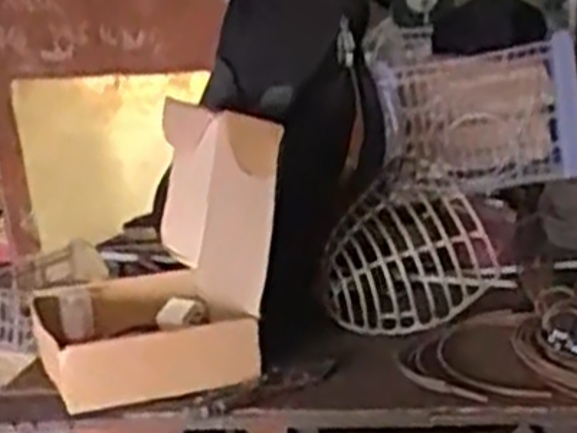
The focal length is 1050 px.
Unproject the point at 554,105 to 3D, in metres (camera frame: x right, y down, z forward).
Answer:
(0.348, -0.146, 1.348)

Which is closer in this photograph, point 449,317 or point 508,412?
point 508,412

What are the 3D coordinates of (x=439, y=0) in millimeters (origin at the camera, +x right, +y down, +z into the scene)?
(264, -377, 1827)

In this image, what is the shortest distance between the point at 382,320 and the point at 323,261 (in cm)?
10.6

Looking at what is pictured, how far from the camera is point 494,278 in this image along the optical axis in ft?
4.194

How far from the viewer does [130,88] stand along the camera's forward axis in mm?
2091

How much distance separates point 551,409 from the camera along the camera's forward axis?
1.022 m

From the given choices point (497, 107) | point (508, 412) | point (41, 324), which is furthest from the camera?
point (497, 107)

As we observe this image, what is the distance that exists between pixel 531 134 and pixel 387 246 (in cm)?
28.2

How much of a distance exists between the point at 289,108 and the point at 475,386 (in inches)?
16.54

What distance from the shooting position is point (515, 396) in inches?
41.12

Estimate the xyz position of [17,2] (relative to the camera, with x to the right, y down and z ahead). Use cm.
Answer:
(-48.1, -38.4, 196.1)

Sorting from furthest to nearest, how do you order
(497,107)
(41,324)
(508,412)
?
(497,107) > (41,324) > (508,412)

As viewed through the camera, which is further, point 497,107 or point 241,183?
point 497,107

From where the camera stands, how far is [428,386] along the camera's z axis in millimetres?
1085

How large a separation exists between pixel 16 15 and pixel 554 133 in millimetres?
1073

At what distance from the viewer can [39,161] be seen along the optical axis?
2.366 m

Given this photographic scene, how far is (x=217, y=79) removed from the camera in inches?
55.11

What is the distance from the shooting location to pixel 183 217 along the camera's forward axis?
4.315 feet

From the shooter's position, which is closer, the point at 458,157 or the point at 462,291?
the point at 462,291

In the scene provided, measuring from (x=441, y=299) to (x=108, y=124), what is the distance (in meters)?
1.140

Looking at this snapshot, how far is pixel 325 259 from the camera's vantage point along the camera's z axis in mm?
1277
